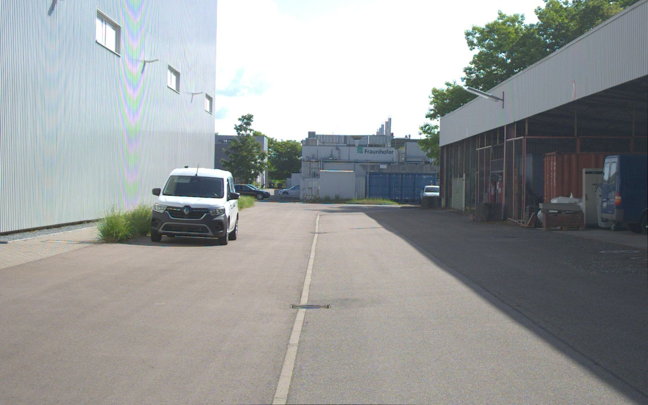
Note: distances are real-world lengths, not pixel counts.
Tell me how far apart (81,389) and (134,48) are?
32.9 meters

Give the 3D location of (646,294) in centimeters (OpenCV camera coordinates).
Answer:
(438, 128, 1558)

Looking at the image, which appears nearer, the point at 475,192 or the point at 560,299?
the point at 560,299

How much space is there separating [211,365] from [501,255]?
1504 centimetres

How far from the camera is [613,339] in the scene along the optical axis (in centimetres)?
1124

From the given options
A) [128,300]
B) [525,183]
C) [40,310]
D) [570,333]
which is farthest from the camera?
[525,183]

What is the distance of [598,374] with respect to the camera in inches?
362

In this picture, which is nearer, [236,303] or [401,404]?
[401,404]

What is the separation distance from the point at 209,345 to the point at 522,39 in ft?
231

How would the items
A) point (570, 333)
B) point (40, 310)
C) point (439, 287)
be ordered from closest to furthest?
1. point (570, 333)
2. point (40, 310)
3. point (439, 287)

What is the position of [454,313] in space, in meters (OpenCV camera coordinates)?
(1.57, 1.36, 13.72)

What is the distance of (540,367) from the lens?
949 cm

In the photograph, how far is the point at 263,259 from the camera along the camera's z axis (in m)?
23.1

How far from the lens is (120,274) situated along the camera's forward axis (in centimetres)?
1815

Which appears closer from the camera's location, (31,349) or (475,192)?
(31,349)

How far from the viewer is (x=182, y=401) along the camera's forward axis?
321 inches

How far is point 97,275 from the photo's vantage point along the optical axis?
17.8 metres

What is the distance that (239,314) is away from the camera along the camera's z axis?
45.0 ft

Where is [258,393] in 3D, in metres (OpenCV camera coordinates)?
(-0.47, 1.45, 8.65)

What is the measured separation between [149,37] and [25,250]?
890 inches

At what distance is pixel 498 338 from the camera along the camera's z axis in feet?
37.7

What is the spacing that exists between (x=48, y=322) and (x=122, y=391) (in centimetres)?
396

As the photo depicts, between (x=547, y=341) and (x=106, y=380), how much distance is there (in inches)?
174
